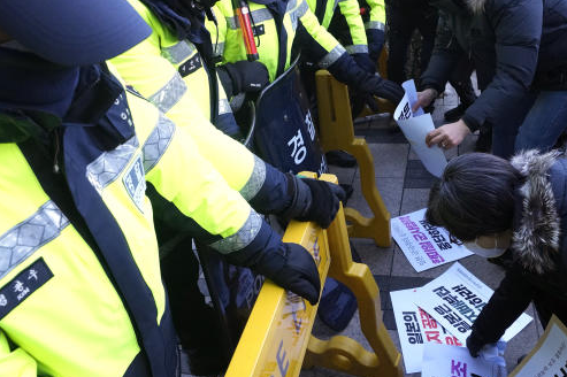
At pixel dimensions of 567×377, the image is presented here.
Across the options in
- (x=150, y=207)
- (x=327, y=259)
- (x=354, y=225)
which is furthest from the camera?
(x=354, y=225)

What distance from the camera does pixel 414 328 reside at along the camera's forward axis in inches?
105

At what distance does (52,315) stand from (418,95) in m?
2.51

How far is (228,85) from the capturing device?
7.49 feet

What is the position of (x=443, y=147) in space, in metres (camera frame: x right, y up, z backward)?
(0.84, 0.21, -2.72)

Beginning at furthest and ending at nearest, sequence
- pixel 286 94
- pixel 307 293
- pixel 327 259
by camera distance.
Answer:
pixel 286 94, pixel 327 259, pixel 307 293

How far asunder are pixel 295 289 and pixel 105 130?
2.49 feet

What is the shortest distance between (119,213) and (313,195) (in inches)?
32.9

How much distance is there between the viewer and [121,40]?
90 cm

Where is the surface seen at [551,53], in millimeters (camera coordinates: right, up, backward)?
(1349, 679, -2563)

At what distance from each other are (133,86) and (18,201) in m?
0.67

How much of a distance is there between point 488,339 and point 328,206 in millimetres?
943

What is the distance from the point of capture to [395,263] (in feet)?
10.3

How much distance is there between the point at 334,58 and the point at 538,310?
68.7 inches

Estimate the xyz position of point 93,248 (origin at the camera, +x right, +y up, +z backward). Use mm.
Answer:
(-358, -113, -1071)

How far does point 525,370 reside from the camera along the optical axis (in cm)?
197

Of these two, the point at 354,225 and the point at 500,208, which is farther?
the point at 354,225

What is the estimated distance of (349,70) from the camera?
3110mm

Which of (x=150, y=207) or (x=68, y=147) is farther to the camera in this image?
(x=150, y=207)

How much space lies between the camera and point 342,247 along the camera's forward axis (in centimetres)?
204

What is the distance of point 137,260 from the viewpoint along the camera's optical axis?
118 cm

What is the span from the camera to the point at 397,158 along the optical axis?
13.6 feet

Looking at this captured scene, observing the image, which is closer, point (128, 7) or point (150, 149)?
point (128, 7)
